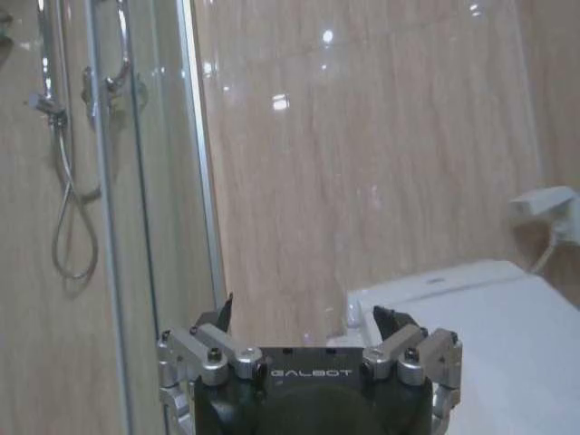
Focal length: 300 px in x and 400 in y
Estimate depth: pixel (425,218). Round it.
36 inches.
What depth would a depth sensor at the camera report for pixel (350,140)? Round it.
37 inches.
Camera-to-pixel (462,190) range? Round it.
36 inches.
